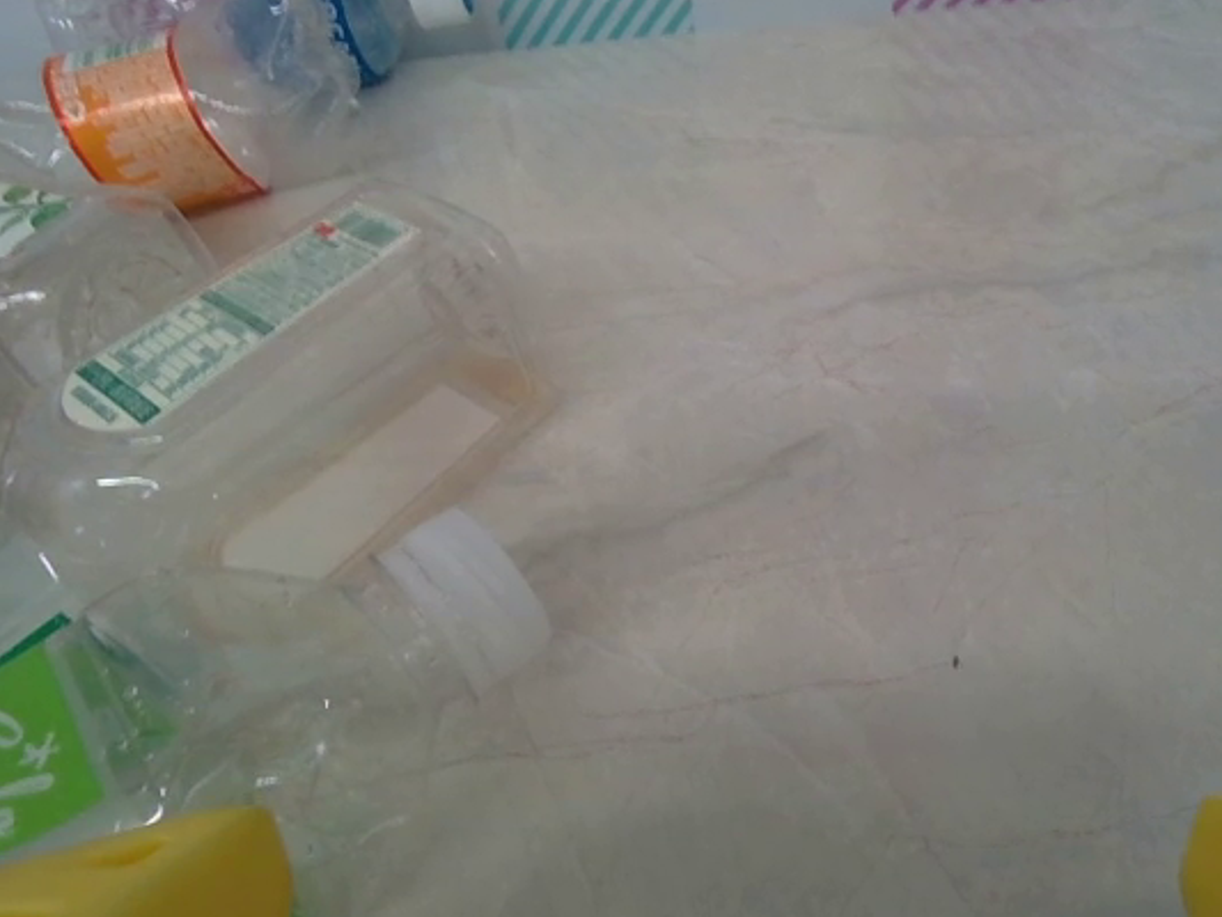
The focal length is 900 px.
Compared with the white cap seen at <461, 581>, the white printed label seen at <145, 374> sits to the left in the photo.
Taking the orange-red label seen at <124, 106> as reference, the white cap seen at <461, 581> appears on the right side in the photo.
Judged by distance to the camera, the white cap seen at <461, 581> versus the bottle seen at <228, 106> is closer.
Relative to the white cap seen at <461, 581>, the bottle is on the left in the image.
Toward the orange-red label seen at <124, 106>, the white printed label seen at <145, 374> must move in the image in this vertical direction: up.
